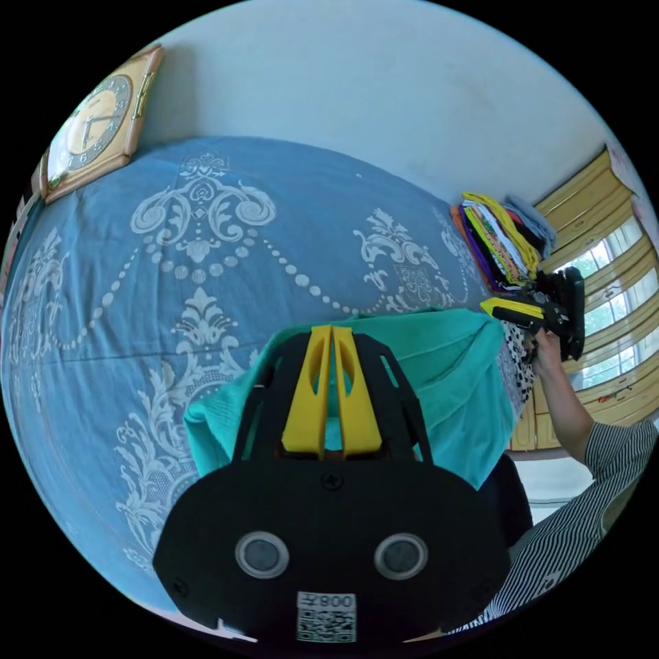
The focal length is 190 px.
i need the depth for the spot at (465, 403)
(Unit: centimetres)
44.1 cm
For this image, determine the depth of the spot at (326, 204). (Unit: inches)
19.3 in
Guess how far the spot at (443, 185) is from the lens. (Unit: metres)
0.931 m
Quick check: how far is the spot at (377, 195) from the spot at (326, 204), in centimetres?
29.8 cm
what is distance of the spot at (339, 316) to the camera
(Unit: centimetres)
39.6 cm
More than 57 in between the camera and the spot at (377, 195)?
No
